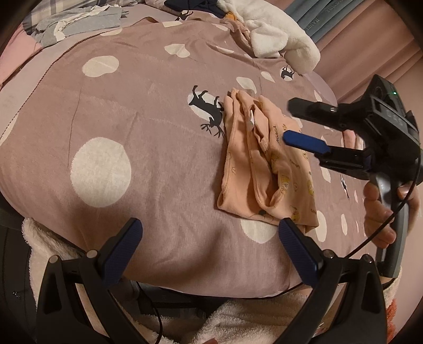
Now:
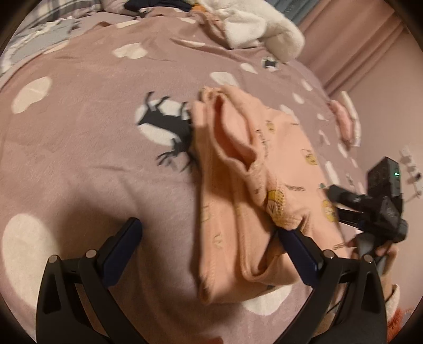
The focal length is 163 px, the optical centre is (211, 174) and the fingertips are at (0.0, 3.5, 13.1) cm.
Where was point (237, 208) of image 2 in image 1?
[251, 158]
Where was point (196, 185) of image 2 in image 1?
[222, 145]
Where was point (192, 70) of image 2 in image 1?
[223, 73]
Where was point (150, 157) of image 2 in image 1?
[196, 124]
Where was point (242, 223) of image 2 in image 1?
[253, 166]
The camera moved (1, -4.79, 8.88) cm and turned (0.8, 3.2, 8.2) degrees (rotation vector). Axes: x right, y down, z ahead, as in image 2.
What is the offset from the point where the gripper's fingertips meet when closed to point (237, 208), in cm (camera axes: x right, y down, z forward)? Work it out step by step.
In image 1: (251, 158)
Lens distortion: small
With the camera's turn undone = (251, 158) rotated by (-0.8, -3.2, -8.2) degrees = (239, 156)
Parallax in y = 156 − 208 = -52 px
Pixels from centre = 156 − 174 = -18 px
Depth = (focal length × move down − pixels from centre × move ahead) ÷ parallax = (163 × (-4.79) − (-18) × 8.88) ÷ (-52) = (-780.77 − (-159.84)) ÷ (-52) = -620.93 ÷ (-52) = 11.9 cm
Right of the camera ≈ 2.0 cm
Down from the camera ≈ 2.6 cm
Offset = (right, down, depth) − fingertips = (2.0, 2.6, 11.9) − (0.0, 3.5, 13.1) = (2.0, -0.9, -1.2) cm
Is that point where the fingertips would close? maybe
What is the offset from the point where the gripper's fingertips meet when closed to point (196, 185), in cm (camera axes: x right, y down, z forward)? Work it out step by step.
In image 1: (222, 145)
Lens distortion: small
With the camera's turn undone = (222, 145) rotated by (-0.8, -3.2, -8.2) degrees = (209, 147)
Parallax in y = 147 − 185 = -38 px
Pixels from centre = 147 − 174 = -27 px
Depth = (focal length × move down − pixels from centre × move ahead) ÷ parallax = (163 × (-4.79) − (-27) × 8.88) ÷ (-38) = (-780.77 − (-239.76)) ÷ (-38) = -541.01 ÷ (-38) = 14.2 cm
Right of the camera = (x − centre x) × depth ÷ focal length = (196 − 211) × 14.2 ÷ 163 = -1.3 cm
Down from the camera = (y − centre y) × depth ÷ focal length = (185 − 174) × 14.2 ÷ 163 = 1.0 cm
Offset = (right, down, depth) − fingertips = (-1.3, 1.0, 14.2) − (0.0, 3.5, 13.1) = (-1.3, -2.5, 1.1) cm
Is that point where the fingertips would close? no
